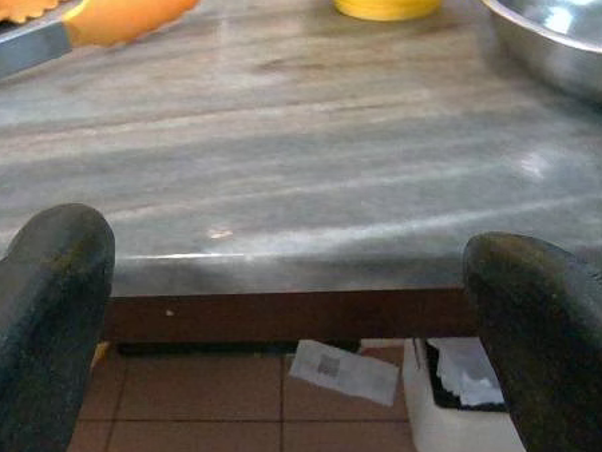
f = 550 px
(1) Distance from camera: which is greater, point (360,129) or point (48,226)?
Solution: point (360,129)
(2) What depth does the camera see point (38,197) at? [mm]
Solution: 188 millimeters
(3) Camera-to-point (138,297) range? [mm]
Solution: 171 millimeters
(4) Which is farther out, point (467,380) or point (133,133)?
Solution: point (467,380)
